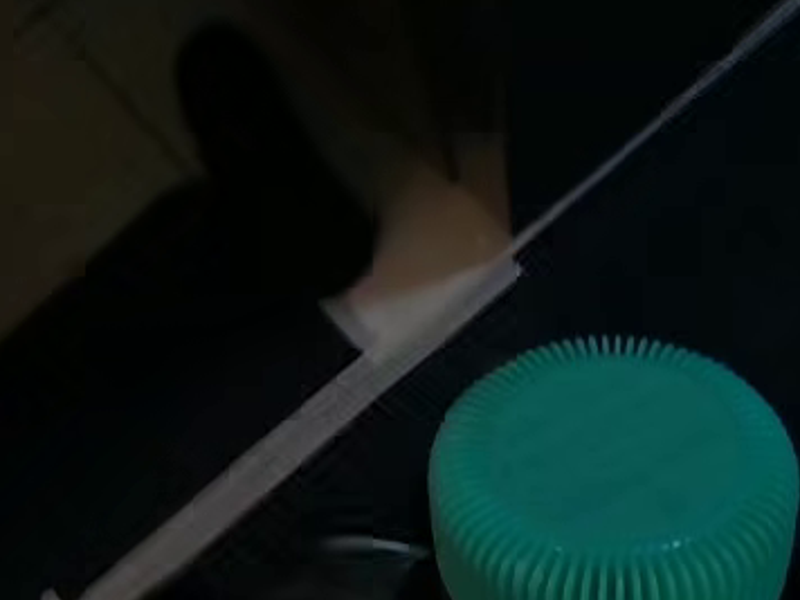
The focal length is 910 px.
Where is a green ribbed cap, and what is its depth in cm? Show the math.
Pixel: (614, 484)
Edge pixels: (434, 523), (794, 523)
Apparent size = 794 − 434 = 360 px
Real size ≈ 2.8 cm
Distance from the camera = focal length × real size ÷ apparent size = 910 × 2.8 ÷ 360 = 7.1 cm
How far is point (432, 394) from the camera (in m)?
0.57
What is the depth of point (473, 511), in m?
0.07
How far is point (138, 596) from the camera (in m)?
0.57
